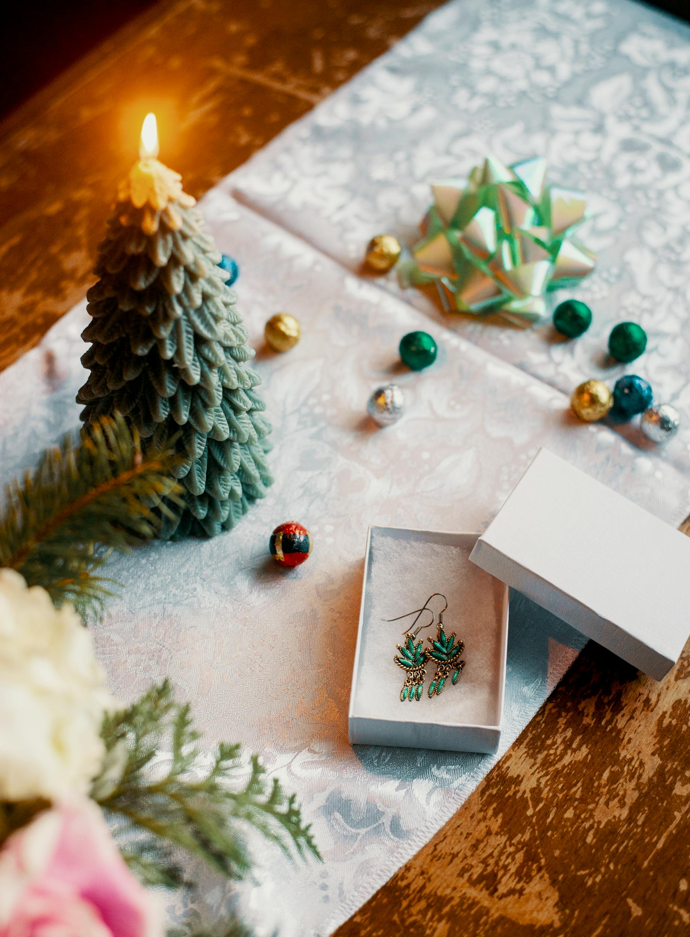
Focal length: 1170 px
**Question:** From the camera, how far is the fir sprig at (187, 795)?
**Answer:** Roughly 33.2 centimetres from the viewpoint.

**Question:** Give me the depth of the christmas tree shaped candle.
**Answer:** Roughly 39.6 centimetres.

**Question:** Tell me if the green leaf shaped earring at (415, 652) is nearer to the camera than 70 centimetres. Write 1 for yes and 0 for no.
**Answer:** 1

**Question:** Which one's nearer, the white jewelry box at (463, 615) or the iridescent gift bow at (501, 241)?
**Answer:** The white jewelry box is nearer the lens.

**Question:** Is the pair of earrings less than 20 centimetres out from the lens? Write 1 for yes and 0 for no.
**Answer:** 0

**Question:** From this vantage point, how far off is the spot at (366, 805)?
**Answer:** Close to 41.9 centimetres.

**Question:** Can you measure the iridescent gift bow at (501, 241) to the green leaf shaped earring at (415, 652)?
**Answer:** Looks like 19.7 centimetres.

